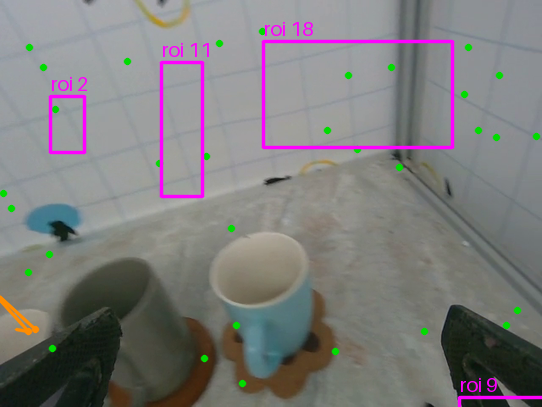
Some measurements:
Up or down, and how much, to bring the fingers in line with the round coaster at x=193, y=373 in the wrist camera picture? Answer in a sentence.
It's 21.5 centimetres down.
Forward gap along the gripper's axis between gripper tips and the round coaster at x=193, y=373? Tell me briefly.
Approximately 14.4 centimetres.
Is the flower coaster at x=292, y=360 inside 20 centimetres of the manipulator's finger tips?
no
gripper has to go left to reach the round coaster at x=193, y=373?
yes
